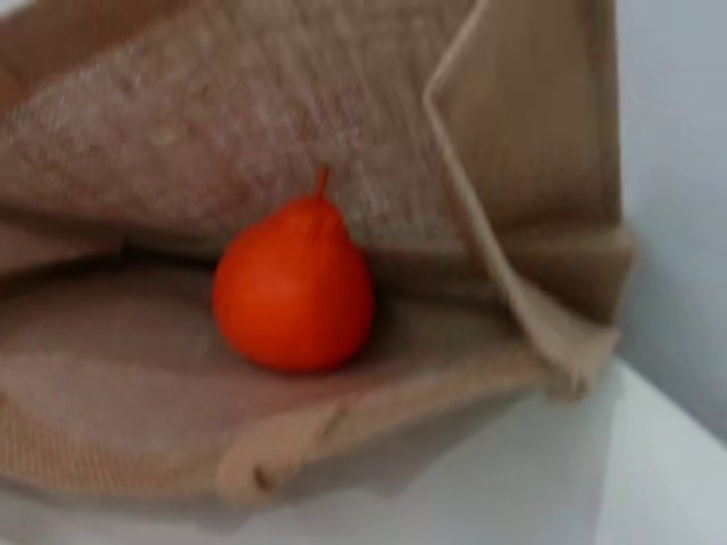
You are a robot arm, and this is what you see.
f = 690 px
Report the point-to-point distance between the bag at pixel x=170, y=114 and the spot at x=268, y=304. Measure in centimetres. Straight-line distance, the bag at pixel x=170, y=114 to the spot at x=268, y=304: 9.1cm.
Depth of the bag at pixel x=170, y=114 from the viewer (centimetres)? From where the picture was taken, the bag at pixel x=170, y=114 is about 29.3cm away.
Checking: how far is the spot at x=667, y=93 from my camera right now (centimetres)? Along the camera's viewing axis, the spot at x=667, y=93 is 38.1cm out.
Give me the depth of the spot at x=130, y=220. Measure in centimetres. The camera sees the spot at x=130, y=220 at a depth of 35.1cm.
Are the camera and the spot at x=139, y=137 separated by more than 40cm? no
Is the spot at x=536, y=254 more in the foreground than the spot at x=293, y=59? no
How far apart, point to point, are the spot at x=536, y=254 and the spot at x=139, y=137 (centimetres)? Going straight from the spot at x=536, y=254 to the spot at x=139, y=137 covers 18.8cm.
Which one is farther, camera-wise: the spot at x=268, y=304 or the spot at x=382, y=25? Of the spot at x=268, y=304 and the spot at x=382, y=25, the more distant from the viewpoint is the spot at x=268, y=304.
